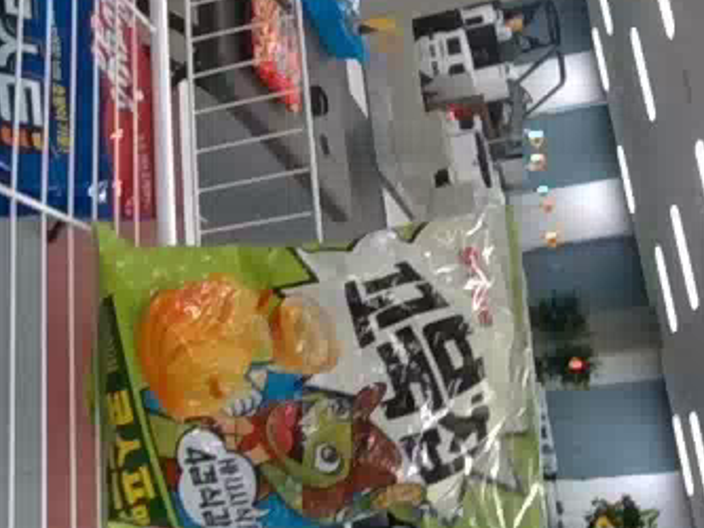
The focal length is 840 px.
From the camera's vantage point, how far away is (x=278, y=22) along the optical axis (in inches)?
53.59

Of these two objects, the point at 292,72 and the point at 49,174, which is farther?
the point at 292,72

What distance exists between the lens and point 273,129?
1.437 m

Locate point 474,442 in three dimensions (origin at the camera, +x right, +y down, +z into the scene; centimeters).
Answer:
(5.8, 8.6, 41.5)

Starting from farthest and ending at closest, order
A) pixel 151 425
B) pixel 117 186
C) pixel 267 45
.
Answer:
pixel 267 45 > pixel 117 186 > pixel 151 425

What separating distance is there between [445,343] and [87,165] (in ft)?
0.771

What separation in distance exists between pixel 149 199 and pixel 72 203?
2.68 inches

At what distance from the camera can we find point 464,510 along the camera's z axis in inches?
16.34

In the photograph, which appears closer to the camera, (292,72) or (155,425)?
(155,425)

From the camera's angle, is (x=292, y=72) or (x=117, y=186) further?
(x=292, y=72)

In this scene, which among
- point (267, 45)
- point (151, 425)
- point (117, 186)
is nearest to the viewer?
point (151, 425)

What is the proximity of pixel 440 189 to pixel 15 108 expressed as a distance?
628.1cm

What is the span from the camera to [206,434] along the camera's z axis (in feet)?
1.281

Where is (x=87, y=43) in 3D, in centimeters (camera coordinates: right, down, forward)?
(-16.2, -13.6, 49.1)

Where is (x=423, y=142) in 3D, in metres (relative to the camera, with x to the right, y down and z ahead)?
(0.546, -0.951, 6.533)

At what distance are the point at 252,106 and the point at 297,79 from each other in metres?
0.120

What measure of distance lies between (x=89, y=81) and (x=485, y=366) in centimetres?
28.5

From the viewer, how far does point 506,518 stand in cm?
41.8

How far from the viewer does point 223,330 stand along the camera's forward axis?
403 millimetres

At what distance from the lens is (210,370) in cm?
39.3

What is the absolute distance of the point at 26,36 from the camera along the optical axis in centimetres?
46.2

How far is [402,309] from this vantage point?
41.8 cm

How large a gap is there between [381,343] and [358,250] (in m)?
0.053
